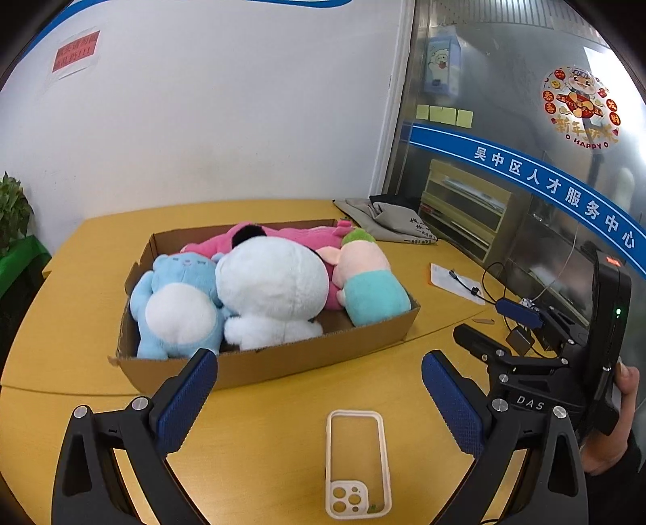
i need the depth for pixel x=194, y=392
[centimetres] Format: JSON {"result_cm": 8.5}
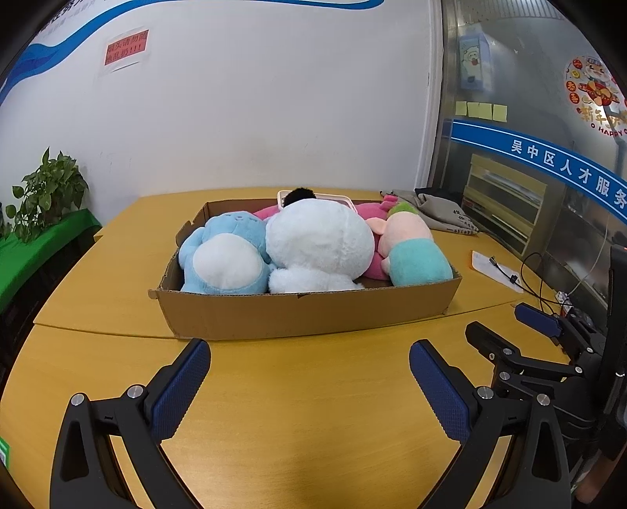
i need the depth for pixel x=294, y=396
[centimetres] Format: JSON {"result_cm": 23.5}
